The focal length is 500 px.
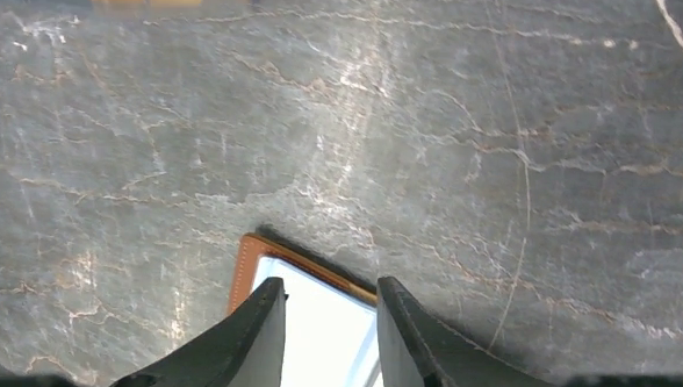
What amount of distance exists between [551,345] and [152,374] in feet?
0.58

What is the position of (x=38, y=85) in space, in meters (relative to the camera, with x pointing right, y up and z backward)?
(-0.167, 0.060, -0.278)

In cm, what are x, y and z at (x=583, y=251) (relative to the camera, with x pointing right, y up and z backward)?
(9.1, -2.2, -18.8)

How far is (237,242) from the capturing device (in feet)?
0.84

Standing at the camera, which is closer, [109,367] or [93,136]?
[93,136]

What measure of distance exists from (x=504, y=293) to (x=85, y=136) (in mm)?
232

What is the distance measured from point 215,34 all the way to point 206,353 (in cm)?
17.0

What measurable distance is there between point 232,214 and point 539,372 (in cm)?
16.0

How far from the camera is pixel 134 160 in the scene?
0.27 metres

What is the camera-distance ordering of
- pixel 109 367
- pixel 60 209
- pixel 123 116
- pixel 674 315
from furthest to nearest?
pixel 109 367 → pixel 60 209 → pixel 123 116 → pixel 674 315

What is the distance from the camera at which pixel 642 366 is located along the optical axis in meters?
0.19

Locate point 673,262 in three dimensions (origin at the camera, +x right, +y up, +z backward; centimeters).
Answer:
(11.7, -2.4, -17.6)

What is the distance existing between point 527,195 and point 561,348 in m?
0.07

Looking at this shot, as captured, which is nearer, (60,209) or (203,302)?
(203,302)

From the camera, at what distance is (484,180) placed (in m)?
0.20

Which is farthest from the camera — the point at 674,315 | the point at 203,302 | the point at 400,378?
the point at 203,302

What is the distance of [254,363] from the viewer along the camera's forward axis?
0.315 ft

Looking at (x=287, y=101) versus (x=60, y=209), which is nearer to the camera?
(x=287, y=101)

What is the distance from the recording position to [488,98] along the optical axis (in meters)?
0.18

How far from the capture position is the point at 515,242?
0.648ft

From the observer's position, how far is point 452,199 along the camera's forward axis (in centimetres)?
20.2

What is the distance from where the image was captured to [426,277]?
0.22 meters

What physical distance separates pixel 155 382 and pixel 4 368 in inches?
17.78
